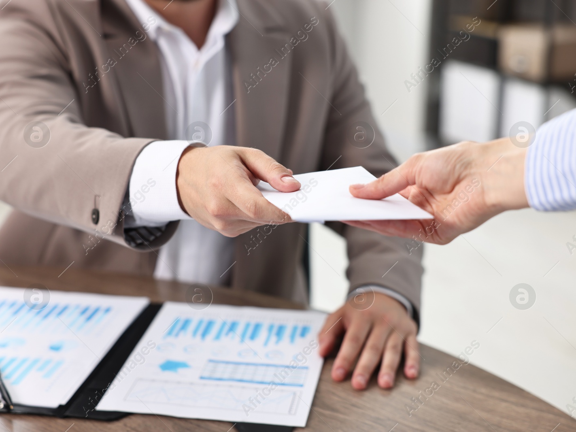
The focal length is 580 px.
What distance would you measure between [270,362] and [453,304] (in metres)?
1.89

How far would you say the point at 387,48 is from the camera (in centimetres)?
457

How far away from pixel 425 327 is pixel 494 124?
1.94 metres

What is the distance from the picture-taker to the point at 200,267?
4.07 feet

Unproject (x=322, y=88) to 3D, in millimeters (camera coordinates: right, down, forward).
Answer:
(74, -276, 1254)

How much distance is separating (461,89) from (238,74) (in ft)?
10.6

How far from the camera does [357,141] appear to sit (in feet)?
4.10

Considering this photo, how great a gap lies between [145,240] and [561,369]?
5.76 feet

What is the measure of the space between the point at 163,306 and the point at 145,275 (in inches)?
5.7

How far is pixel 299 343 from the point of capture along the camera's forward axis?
911 mm

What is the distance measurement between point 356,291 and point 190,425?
1.29 ft

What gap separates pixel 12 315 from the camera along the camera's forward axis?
3.25 ft

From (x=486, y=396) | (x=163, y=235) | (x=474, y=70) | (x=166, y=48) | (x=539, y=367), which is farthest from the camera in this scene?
(x=474, y=70)

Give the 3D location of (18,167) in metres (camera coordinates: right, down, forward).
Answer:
(-0.45, -0.08, 0.95)

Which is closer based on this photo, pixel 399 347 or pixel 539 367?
pixel 399 347

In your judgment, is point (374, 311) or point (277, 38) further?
point (277, 38)

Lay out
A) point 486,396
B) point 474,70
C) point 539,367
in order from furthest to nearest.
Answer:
point 474,70 > point 539,367 > point 486,396

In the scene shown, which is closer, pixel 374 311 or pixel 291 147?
pixel 374 311

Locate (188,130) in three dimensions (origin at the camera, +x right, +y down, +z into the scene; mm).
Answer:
(-209, -180, 1216)

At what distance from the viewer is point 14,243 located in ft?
4.04

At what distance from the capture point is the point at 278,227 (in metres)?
1.26

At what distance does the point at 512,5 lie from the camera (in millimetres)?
4018

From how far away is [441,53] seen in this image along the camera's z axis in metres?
4.21
